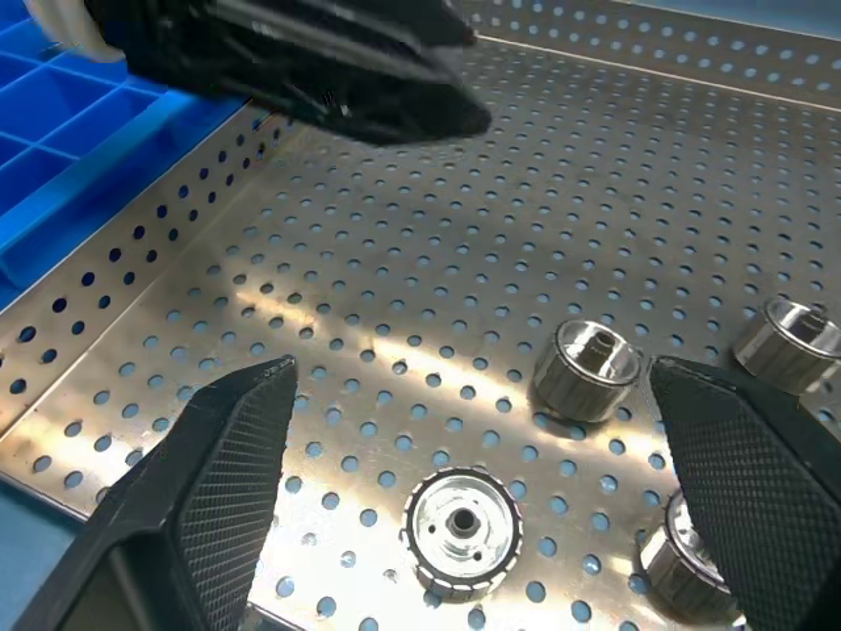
breadth of the metal roller seen at (588, 367) - 3.5 centimeters.
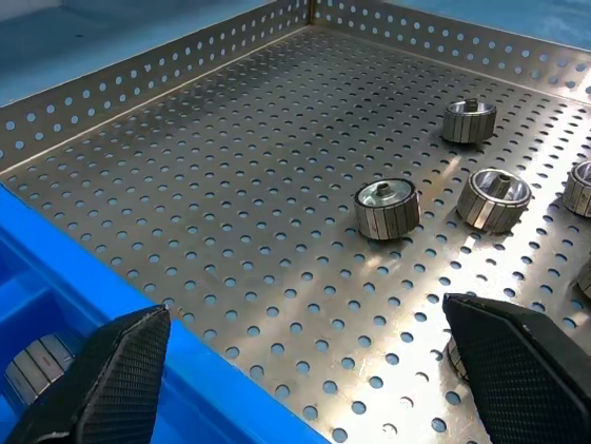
breadth of the small shiny silver roller seen at (387, 203) - 3.6 centimeters.
